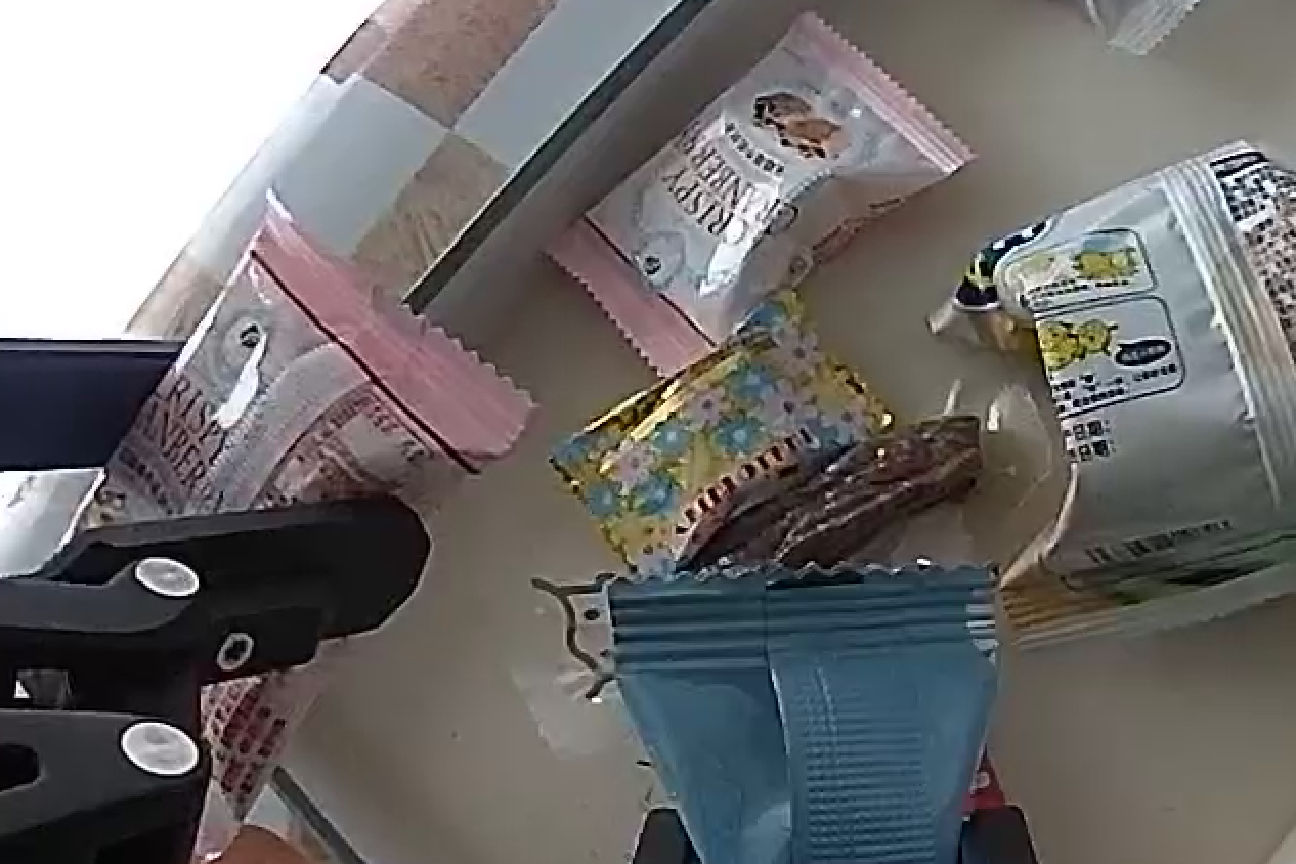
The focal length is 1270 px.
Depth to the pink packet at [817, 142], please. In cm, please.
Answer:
25.7 centimeters
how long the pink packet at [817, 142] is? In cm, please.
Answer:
8.1 centimeters
